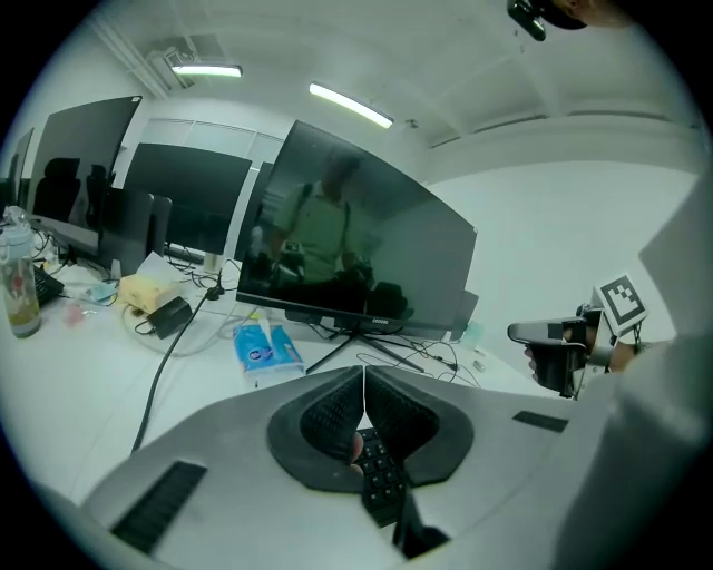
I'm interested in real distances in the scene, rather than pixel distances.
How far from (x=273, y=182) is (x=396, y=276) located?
1.020ft

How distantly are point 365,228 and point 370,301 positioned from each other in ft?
0.502

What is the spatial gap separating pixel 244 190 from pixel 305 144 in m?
2.638

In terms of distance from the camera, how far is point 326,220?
29.4cm

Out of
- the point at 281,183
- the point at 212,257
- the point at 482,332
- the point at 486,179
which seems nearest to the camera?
the point at 281,183

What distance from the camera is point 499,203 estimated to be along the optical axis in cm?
139.3

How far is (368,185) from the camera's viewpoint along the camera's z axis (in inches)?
12.36

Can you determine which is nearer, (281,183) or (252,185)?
(281,183)

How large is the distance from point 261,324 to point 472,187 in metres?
2.512

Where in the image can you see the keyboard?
(381, 481)

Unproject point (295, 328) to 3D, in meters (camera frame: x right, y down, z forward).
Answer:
(-0.173, 0.117, 0.420)

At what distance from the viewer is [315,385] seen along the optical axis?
0.076 meters

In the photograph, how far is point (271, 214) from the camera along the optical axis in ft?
0.829

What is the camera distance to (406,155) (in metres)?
2.647

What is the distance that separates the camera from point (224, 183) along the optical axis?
43.2 centimetres

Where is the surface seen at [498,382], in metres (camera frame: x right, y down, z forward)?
(0.487, 0.348, 0.449)

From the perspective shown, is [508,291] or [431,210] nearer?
[431,210]

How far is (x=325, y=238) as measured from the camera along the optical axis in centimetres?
29.9
